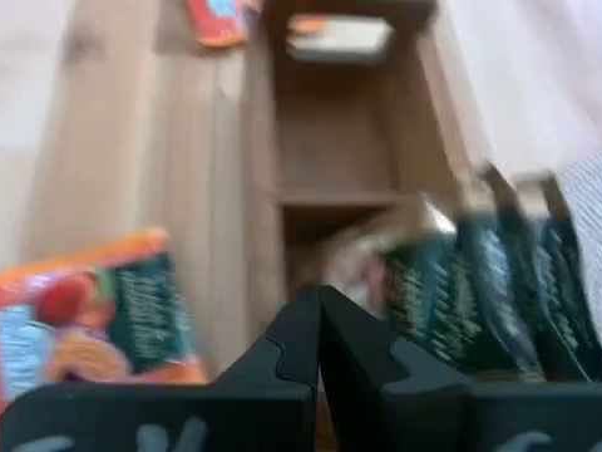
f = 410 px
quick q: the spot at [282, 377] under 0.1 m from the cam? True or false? True
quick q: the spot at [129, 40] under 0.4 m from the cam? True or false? True
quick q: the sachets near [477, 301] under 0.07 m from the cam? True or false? False
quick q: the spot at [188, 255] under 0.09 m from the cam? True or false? False
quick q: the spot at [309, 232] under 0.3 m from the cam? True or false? True
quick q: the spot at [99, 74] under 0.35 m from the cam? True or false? True
